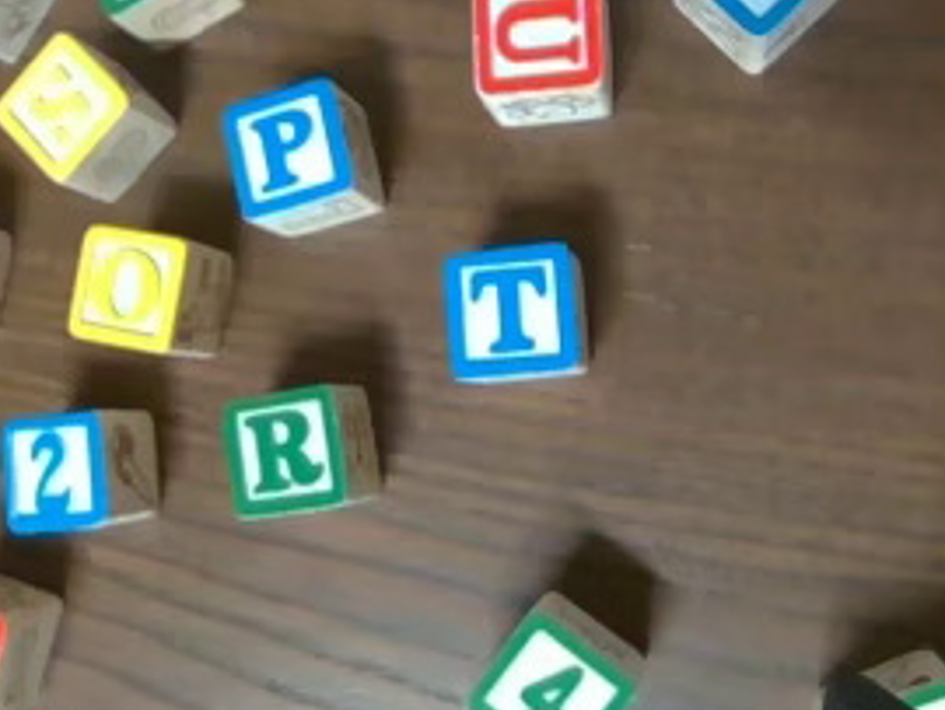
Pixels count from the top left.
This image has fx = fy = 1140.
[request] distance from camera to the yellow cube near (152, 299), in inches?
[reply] 11.5
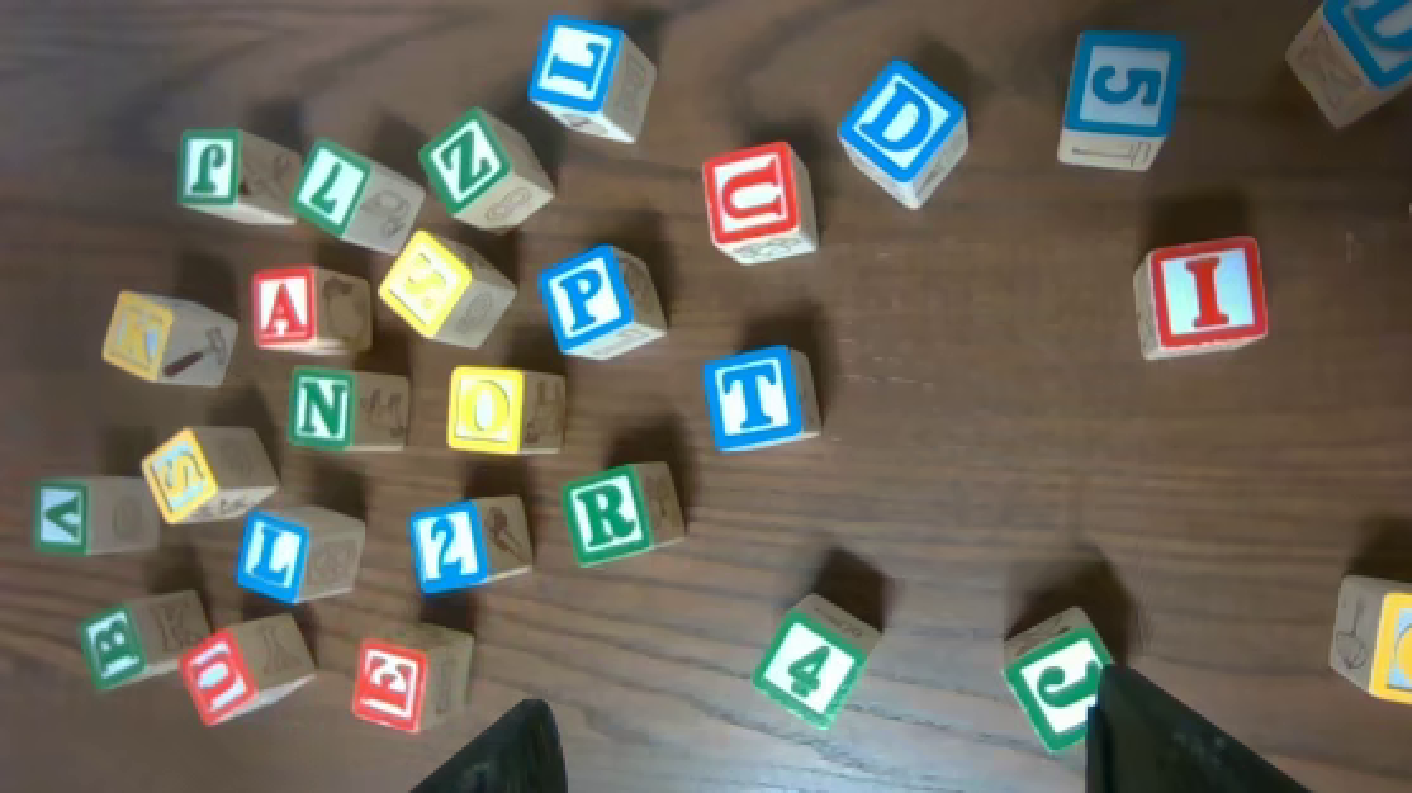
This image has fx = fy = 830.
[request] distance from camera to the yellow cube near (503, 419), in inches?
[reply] 11.5
